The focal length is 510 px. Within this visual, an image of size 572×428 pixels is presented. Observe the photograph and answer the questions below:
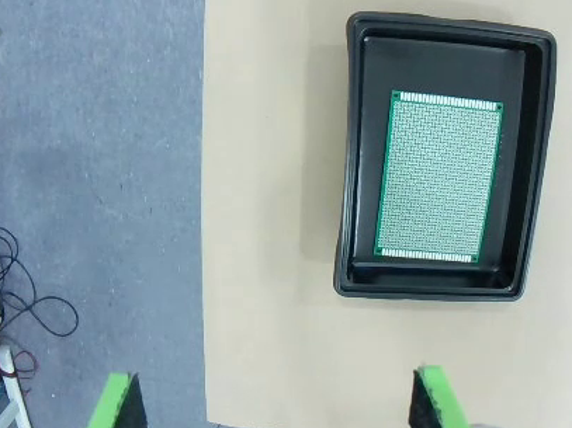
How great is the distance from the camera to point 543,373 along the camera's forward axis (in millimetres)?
392

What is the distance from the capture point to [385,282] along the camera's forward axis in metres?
0.35

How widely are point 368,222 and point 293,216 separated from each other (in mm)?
55

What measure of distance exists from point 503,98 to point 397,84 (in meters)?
0.08

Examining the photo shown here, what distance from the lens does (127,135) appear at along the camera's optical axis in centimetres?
126.0

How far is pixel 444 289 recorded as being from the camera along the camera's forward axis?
1.135 feet

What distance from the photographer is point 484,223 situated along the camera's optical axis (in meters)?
0.35

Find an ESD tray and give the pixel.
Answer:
[360,163]

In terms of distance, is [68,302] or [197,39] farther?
[68,302]

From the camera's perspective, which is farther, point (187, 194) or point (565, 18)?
point (187, 194)

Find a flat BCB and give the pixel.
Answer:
(439, 177)

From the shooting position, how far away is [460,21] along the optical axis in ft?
0.93

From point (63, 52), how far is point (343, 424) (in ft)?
3.87

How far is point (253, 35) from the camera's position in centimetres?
32.9

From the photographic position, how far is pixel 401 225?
1.181 feet

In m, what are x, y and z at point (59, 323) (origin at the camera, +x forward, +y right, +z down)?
(1.473, -0.719, 0.346)

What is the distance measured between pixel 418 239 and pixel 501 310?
0.10 metres

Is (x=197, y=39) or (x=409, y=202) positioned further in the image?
(x=197, y=39)

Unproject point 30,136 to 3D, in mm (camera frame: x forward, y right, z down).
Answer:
(1285, -716, -220)
